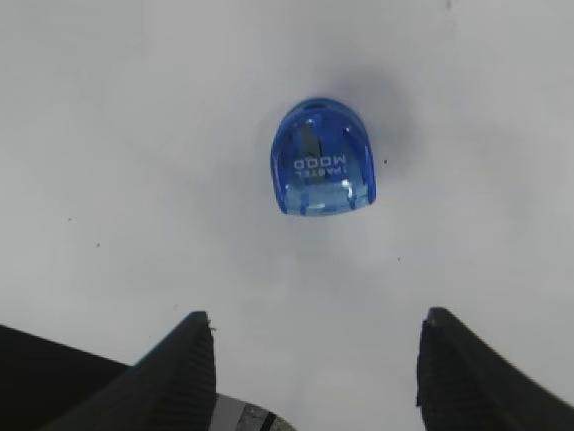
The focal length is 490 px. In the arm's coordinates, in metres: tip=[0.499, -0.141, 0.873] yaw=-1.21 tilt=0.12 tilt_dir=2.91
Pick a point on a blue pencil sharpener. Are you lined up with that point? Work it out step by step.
Blue pencil sharpener: at (322, 169)
Where the gripper would land: (323, 201)
Gap right in the image ≈ 0.000 m
Gap up in the image ≈ 0.013 m
Image right, in the arm's axes = (cos(yaw), sin(yaw)) = (cos(-1.21), sin(-1.21)) = (0.353, -0.936)
Image up, in the arm's axes = (-sin(yaw), cos(yaw)) = (0.936, 0.353)
Move = gap right × image right + gap up × image up = 0.000 × (0.353, -0.936) + 0.013 × (0.936, 0.353) = (0.012, 0.005) m
Goal = tip + move = (0.499, -0.141) + (0.012, 0.005) = (0.511, -0.136) m
Length of the move = √(0.012² + 0.005²) = 0.013 m
Lined up (within 0.02 m)? 0.013 < 0.02, so yes
